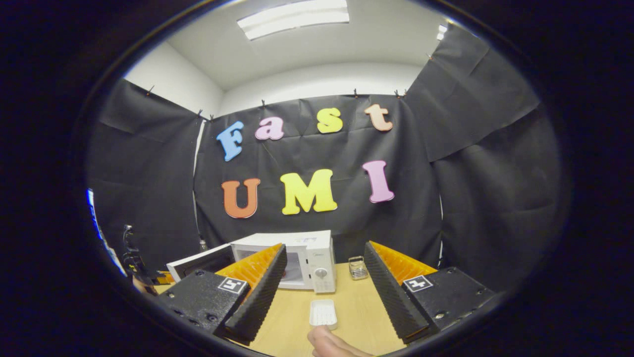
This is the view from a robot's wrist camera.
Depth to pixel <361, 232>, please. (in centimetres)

91.2 centimetres

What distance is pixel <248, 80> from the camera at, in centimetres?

172.1 centimetres

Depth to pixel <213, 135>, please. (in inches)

44.8 inches

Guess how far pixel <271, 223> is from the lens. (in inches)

38.6 inches

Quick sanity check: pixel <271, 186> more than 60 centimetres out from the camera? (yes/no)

yes

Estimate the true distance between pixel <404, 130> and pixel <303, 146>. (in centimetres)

76.0 centimetres

